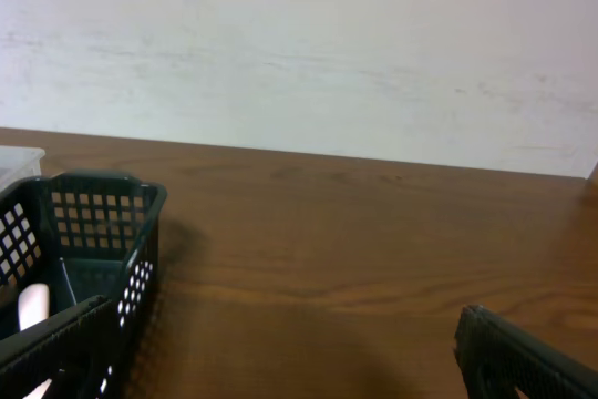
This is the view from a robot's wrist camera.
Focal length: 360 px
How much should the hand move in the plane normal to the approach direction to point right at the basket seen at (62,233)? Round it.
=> Left: 0.21m; down: 0.10m.
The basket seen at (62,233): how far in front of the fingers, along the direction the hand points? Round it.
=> 0.21m.
